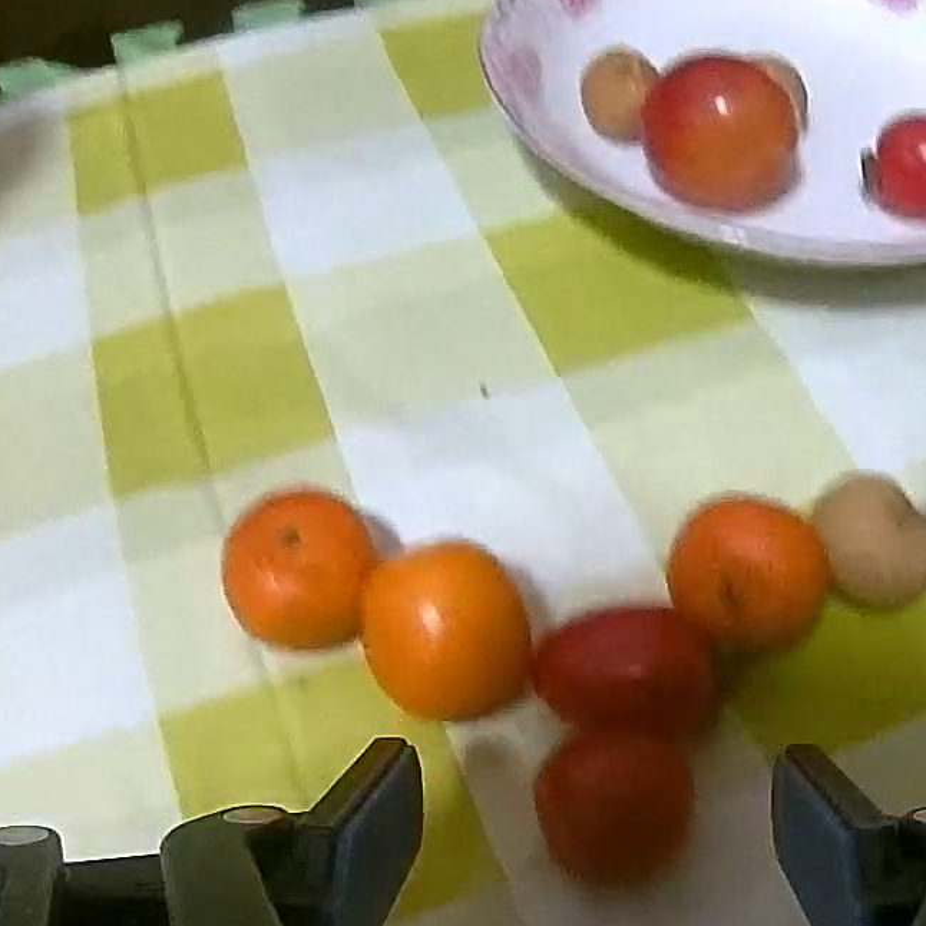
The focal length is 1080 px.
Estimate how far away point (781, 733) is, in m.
0.215
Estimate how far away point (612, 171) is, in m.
0.293
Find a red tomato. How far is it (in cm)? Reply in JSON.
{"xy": [615, 803], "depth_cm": 18.3}
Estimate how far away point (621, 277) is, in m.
0.286
